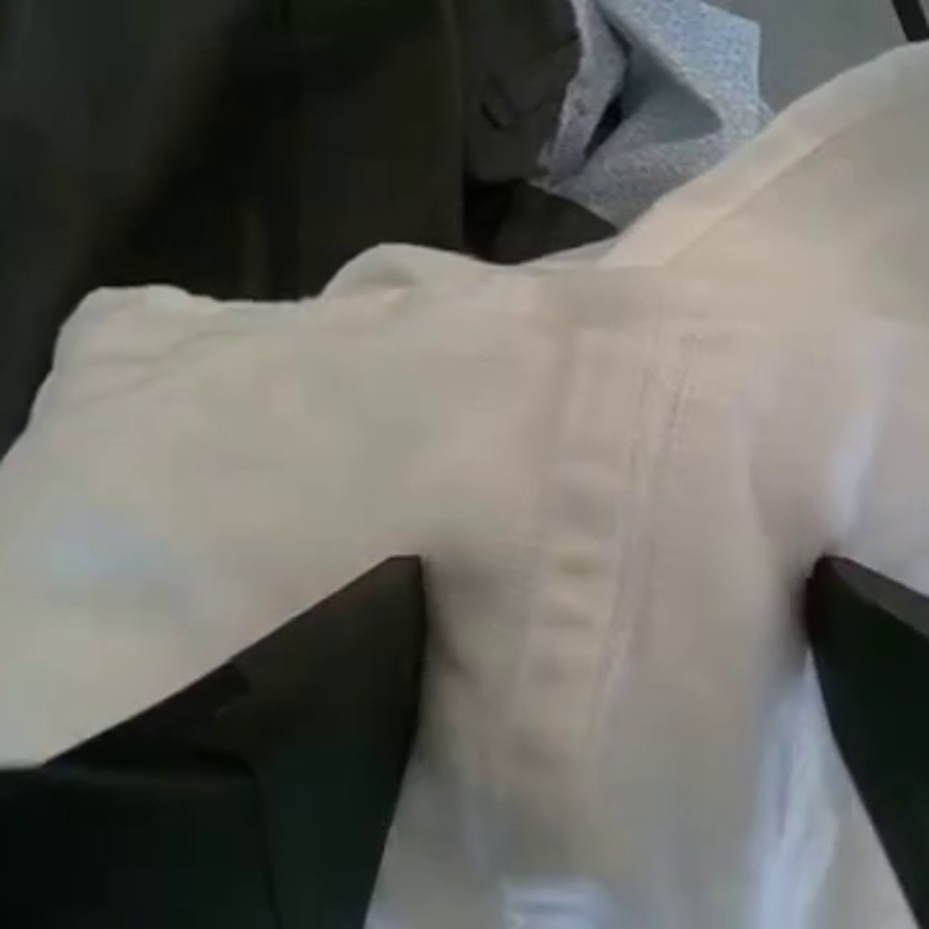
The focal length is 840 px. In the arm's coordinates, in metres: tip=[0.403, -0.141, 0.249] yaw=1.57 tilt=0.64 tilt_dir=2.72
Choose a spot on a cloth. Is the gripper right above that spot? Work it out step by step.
Cloth: at (607, 594)
Going straight down, the gripper lands at: (620, 608)
Gap right in the picture: about -0.005 m
Gap up in the picture: about 0.001 m
Picture right, in the arm's axes = (cos(yaw), sin(yaw)) = (cos(1.57), sin(1.57)) = (0.001, 1.000)
Picture up, in the arm's axes = (-sin(yaw), cos(yaw)) = (-1.000, 0.001)
Move = gap right * picture right + gap up * picture up = -0.005 * (0.001, 1.000) + 0.001 * (-1.000, 0.001) = (-0.001, -0.005) m
New position = tip + move = (0.403, -0.141) + (-0.001, -0.005) = (0.402, -0.146) m
Distance to move = sqrt((-0.001)^2 + (-0.005)^2) = 0.005 m
Lined up (within 0.02 m)? 0.005 < 0.02, so yes
